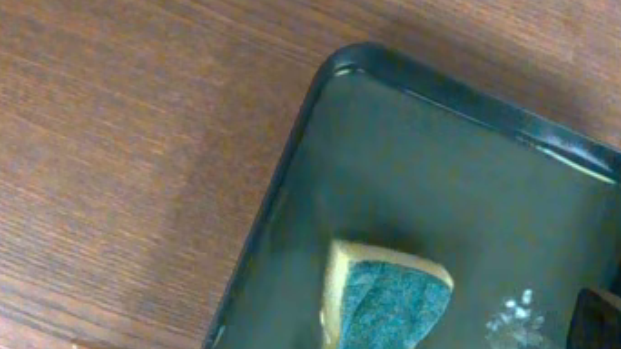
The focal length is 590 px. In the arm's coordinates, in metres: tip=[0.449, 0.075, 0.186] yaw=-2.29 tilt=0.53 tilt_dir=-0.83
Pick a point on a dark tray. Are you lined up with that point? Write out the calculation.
Dark tray: pixel (429, 171)
Going straight down, the gripper lands at: (256, 213)
Gap right in the image ≈ 0.086 m
Gap up in the image ≈ 0.020 m
Image right, in the arm's axes = (cos(yaw), sin(yaw)) = (cos(-2.29), sin(-2.29)) = (-0.659, -0.752)
Image up, in the arm's axes = (-sin(yaw), cos(yaw)) = (0.752, -0.659)
Move = gap right · image right + gap up · image up = 0.086 · (-0.659, -0.752) + 0.020 · (0.752, -0.659) = (-0.042, -0.078) m
New position = tip + move = (0.449, 0.075) + (-0.042, -0.078) = (0.407, -0.003) m
Distance to move = √((-0.042)² + (-0.078)²) = 0.089 m
Lined up (within 0.02 m)? 0.089 ≥ 0.02, so no
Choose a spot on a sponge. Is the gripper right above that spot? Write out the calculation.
Sponge: pixel (387, 288)
Going straight down, the gripper lands at: (256, 213)
Gap right in the image ≈ 0.057 m
Gap up in the image ≈ -0.031 m
Image right, in the arm's axes = (cos(yaw), sin(yaw)) = (cos(-2.29), sin(-2.29)) = (-0.659, -0.752)
Image up, in the arm's axes = (-sin(yaw), cos(yaw)) = (0.752, -0.659)
Move = gap right · image right + gap up · image up = 0.057 · (-0.659, -0.752) + (-0.031) · (0.752, -0.659) = (-0.061, -0.022) m
New position = tip + move = (0.449, 0.075) + (-0.061, -0.022) = (0.388, 0.053) m
Distance to move = √((-0.061)² + (-0.022)²) = 0.065 m
Lined up (within 0.02 m)? 0.065 ≥ 0.02, so no
